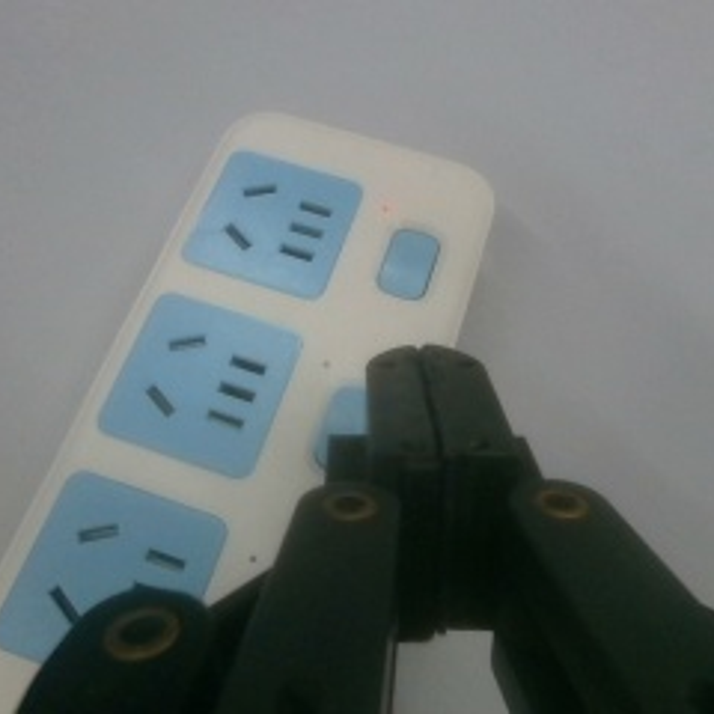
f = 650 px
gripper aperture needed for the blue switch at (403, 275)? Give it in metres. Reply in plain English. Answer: From the image, the width of the blue switch at (403, 275) is estimated at 0.011 metres.
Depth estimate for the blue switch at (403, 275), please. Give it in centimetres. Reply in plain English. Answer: From the lens, the blue switch at (403, 275) is about 15.0 centimetres away.
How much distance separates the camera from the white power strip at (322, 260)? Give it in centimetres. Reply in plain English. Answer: The depth of the white power strip at (322, 260) is 15.0 centimetres.
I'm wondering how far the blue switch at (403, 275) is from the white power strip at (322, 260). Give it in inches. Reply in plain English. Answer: Straight-line distance, the white power strip at (322, 260) to the blue switch at (403, 275): 0.7 inches.
